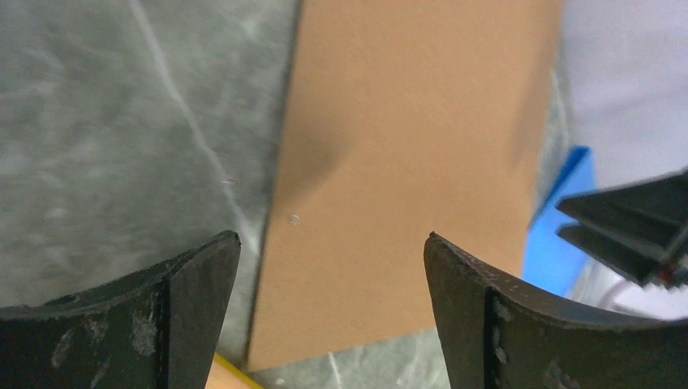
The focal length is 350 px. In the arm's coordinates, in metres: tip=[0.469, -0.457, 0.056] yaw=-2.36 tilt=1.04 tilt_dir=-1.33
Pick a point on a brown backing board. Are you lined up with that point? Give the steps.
Brown backing board: pixel (419, 88)
Going straight down, the gripper lands at: (287, 228)
Error right in the picture ~ 0.096 m
Error up in the picture ~ 0.084 m
Picture right, in the arm's axes = (cos(yaw), sin(yaw)) = (cos(-2.36), sin(-2.36)) = (-0.710, -0.704)
Picture up, in the arm's axes = (-sin(yaw), cos(yaw)) = (0.704, -0.710)
Move = error right * picture right + error up * picture up = 0.096 * (-0.710, -0.704) + 0.084 * (0.704, -0.710) = (-0.009, -0.127) m
New position = tip + move = (0.469, -0.457) + (-0.009, -0.127) = (0.460, -0.584) m
Length of the move = sqrt((-0.009)**2 + (-0.127)**2) = 0.127 m
Lined up (within 0.02 m)? 0.127 >= 0.02, so no
